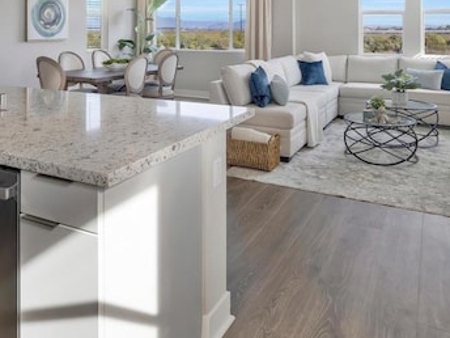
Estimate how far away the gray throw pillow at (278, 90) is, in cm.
483.2
